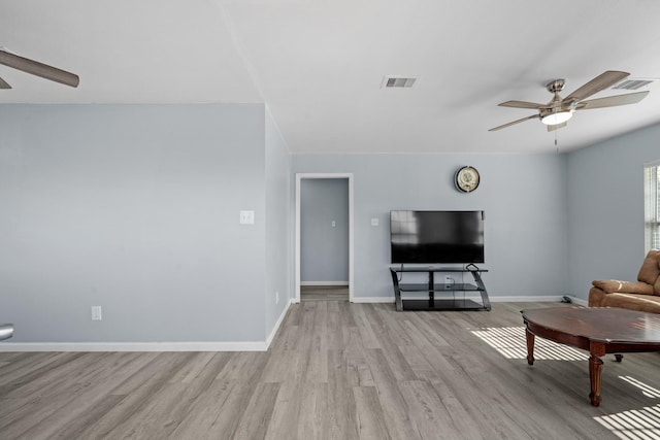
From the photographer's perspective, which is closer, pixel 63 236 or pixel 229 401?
pixel 229 401

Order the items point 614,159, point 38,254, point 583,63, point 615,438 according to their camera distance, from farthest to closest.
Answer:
point 614,159 > point 38,254 > point 583,63 > point 615,438

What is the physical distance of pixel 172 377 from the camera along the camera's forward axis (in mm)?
2586

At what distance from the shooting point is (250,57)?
2334mm

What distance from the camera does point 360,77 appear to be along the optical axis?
8.70 ft

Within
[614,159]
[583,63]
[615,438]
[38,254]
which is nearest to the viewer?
[615,438]

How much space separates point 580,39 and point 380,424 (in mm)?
2737

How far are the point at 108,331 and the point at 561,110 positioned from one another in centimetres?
451

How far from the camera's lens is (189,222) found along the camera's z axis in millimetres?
3184

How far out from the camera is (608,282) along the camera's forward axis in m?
3.65

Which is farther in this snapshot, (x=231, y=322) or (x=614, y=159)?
(x=614, y=159)

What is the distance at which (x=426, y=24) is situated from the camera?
76.5 inches

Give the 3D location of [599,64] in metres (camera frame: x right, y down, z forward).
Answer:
(2.01, -1.16, 2.43)

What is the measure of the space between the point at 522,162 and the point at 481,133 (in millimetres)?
1660

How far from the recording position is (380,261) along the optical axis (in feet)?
17.5

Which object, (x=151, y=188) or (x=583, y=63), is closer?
(x=583, y=63)

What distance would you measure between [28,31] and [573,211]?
6730 millimetres

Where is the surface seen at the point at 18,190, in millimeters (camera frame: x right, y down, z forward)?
(-3014, -289, 3156)

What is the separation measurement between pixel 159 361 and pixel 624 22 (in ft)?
13.7

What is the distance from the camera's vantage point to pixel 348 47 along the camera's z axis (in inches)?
86.5

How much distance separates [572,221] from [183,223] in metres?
5.77

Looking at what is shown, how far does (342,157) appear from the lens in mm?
5359

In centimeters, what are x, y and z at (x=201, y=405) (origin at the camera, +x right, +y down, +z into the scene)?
(-85, 124, 217)
